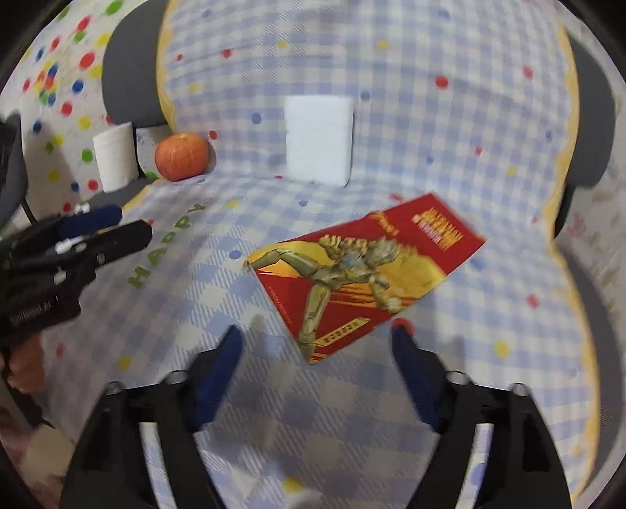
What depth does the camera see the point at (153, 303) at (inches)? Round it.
I'd say 6 inches.

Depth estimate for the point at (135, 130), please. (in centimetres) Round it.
Maybe 28 centimetres.

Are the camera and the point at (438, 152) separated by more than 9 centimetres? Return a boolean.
true

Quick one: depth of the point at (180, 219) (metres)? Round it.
Close to 0.21 metres.

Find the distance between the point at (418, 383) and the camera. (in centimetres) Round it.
The point at (418, 383) sits about 8 centimetres away.

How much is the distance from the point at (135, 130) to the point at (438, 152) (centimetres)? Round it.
~47 centimetres

